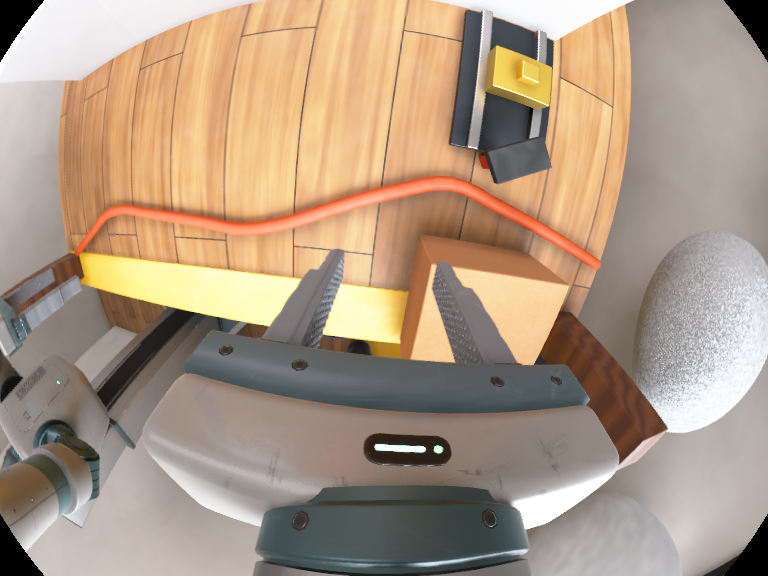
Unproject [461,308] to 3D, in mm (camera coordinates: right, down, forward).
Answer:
(41, 11, 138)

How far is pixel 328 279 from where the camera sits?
0.150 metres

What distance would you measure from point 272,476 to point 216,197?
1.398 feet

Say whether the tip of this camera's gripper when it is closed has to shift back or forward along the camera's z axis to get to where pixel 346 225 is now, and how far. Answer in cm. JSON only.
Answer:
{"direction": "forward", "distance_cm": 16.0}

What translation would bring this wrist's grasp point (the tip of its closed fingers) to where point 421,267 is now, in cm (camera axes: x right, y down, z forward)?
(4.1, -1.0, 11.1)

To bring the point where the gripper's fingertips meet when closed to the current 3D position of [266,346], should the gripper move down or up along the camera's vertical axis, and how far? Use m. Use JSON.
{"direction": "down", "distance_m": 0.032}

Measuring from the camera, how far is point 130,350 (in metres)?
0.633

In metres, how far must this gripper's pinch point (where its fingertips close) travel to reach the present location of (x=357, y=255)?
0.187

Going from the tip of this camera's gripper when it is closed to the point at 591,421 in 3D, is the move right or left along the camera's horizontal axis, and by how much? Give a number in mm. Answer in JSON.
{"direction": "right", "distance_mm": 57}

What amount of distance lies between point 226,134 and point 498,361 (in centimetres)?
43.0

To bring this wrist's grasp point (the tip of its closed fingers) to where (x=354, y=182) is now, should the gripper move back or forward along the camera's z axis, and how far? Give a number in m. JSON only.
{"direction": "forward", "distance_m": 0.133}

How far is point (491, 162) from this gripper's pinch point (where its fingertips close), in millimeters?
150

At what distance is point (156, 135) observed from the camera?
0.946 feet

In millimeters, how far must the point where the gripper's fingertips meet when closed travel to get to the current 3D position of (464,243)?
193

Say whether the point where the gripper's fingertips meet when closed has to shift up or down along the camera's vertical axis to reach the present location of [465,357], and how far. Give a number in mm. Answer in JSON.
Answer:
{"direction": "down", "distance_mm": 47}

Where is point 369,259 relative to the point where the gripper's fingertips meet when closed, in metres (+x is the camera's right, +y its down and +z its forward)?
(-0.025, -0.027, 0.182)

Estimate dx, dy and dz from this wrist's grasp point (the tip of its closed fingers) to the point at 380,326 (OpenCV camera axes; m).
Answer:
(-0.010, 0.077, 0.227)

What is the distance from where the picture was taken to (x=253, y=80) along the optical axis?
269 mm

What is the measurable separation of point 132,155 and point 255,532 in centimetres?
123.4

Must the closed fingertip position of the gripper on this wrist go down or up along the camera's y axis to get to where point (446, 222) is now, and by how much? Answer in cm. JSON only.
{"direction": "up", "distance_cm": 7.8}
